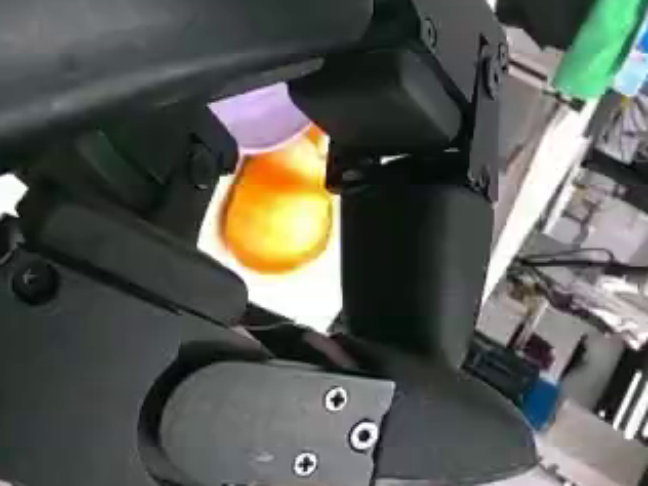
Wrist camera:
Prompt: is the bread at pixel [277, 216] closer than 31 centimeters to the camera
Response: nope

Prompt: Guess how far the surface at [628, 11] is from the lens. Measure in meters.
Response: Looks like 0.952 meters.

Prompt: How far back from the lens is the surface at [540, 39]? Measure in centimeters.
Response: 104.2 centimeters or so.

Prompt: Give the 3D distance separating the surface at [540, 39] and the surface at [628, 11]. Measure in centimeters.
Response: It's about 12.4 centimeters.

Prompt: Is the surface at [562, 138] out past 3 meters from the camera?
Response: nope

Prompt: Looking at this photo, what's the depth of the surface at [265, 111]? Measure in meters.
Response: About 0.401 meters.

